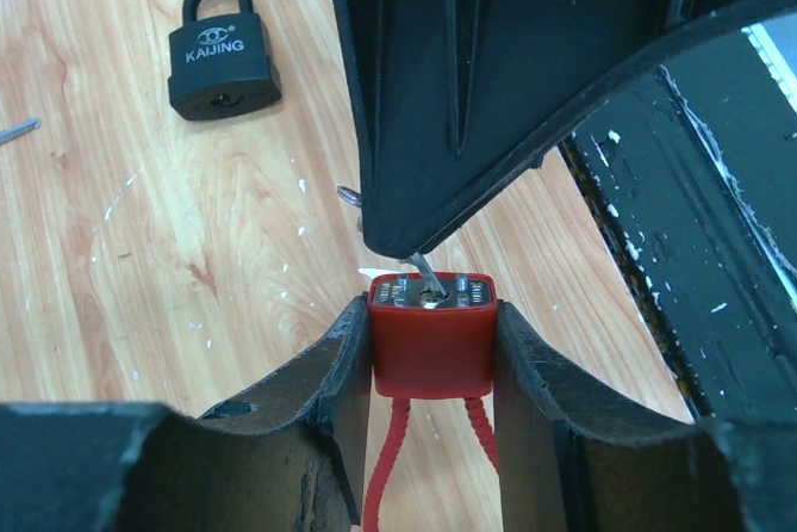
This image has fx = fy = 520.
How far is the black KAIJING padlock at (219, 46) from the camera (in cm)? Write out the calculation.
Actual size ≈ 5.2 cm
Opposite edges: (171, 59), (264, 35)
Apparent size = sqrt((264 - 171)^2 + (59 - 35)^2) = 96 px
Depth = focal length * actual size / apparent size = 520 * 5.2 / 96 = 28.2 cm
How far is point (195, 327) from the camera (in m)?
0.267
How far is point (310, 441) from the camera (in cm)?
6.4
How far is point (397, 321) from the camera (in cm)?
12.9
